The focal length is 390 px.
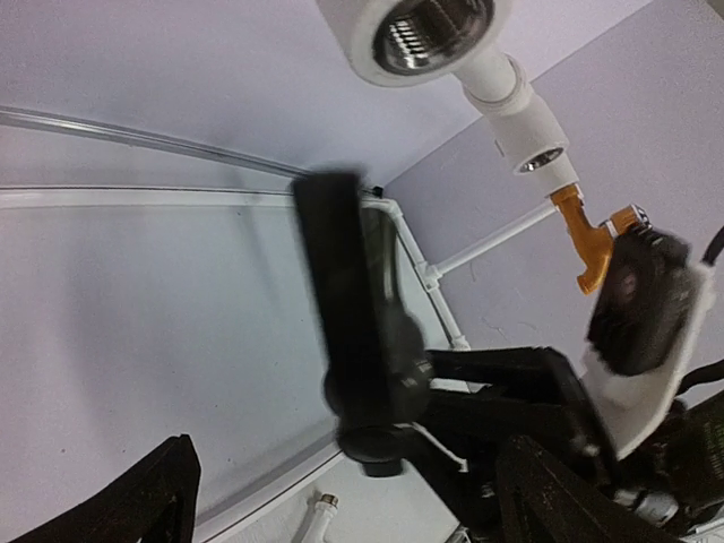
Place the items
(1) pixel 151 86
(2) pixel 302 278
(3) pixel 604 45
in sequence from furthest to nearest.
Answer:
(3) pixel 604 45 > (2) pixel 302 278 > (1) pixel 151 86

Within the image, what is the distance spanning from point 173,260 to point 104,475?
0.259m

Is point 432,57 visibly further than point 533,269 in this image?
No

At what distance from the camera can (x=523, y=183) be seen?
0.788m

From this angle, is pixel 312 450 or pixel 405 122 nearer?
pixel 312 450

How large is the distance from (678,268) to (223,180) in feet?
1.876

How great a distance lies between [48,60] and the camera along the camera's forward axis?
0.320 m

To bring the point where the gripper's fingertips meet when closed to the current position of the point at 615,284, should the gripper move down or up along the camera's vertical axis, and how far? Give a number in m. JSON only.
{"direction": "up", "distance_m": 0.044}

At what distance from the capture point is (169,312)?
39.5cm

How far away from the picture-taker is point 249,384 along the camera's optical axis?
42.8 cm

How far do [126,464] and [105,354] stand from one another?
0.354 feet

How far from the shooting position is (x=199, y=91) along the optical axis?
1.613ft

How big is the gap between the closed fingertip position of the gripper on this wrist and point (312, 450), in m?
0.395

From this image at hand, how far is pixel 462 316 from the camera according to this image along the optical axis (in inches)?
34.44

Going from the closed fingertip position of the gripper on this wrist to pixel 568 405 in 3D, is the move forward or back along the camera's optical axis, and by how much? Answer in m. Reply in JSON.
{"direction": "forward", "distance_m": 0.047}

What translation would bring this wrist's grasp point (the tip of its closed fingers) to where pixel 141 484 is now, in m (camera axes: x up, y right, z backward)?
(0.005, -0.045, 0.029)

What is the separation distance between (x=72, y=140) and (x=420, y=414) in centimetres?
50.3

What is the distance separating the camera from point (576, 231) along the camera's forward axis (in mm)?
303

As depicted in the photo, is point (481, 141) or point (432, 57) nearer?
point (432, 57)

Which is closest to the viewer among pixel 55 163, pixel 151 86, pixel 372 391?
pixel 372 391

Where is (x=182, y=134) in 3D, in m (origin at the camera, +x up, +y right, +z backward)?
(0.208, -0.270, -0.552)

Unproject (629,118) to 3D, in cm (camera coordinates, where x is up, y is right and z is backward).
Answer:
(30.8, 58.4, -62.7)

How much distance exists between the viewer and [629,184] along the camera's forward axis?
637 millimetres

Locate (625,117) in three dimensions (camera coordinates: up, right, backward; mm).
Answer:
(311, 577, -634)

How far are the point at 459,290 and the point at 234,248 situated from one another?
1.830 feet

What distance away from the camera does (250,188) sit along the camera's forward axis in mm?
600

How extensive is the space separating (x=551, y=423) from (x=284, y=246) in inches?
20.05
